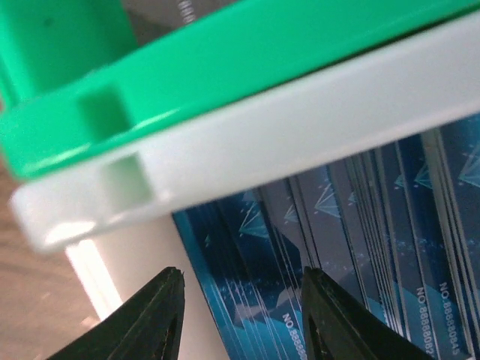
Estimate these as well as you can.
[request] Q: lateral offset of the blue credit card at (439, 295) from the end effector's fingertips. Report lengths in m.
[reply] The arm's lateral step to align the jaws with the blue credit card at (439, 295) is 0.077m to the right.
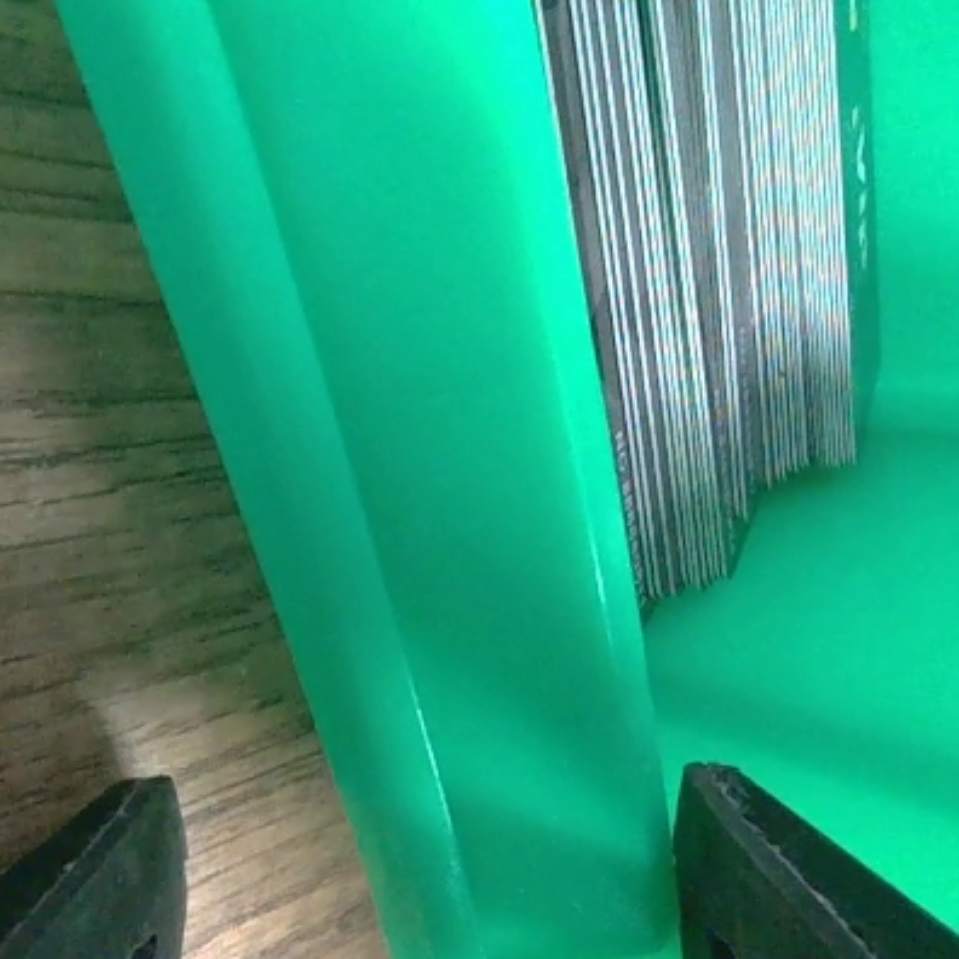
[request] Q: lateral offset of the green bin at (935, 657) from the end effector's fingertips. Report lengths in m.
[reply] The arm's lateral step to align the jaws with the green bin at (935, 657) is 0.067m to the right.
